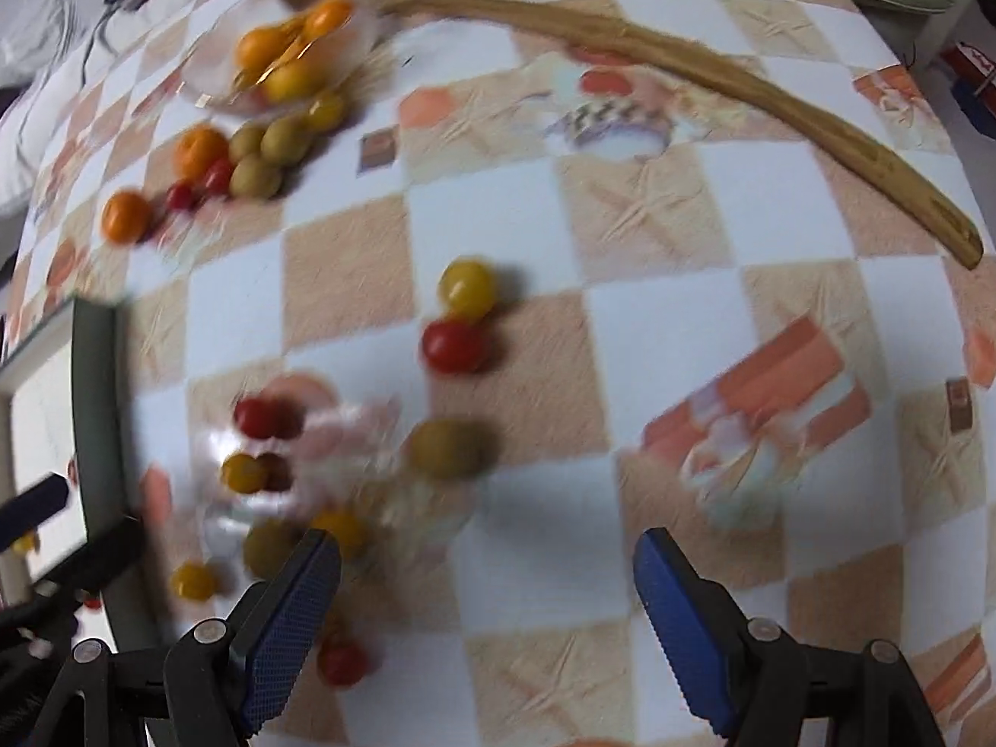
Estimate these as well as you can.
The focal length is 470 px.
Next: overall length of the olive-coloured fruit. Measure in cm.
3.6
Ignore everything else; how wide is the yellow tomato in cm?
2.3
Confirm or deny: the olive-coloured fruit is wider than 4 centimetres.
no
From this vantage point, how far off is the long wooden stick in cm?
15.9
